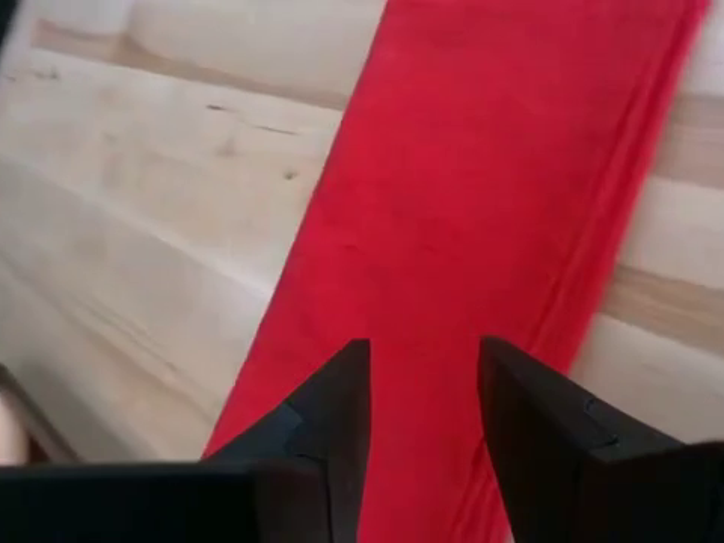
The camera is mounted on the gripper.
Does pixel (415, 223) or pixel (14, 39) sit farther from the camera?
pixel (14, 39)
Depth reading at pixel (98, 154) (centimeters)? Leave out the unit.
31.2
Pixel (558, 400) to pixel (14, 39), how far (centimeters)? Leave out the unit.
52.6
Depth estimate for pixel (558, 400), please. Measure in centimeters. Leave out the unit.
7.1
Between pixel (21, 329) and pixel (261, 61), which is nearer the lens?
pixel (261, 61)
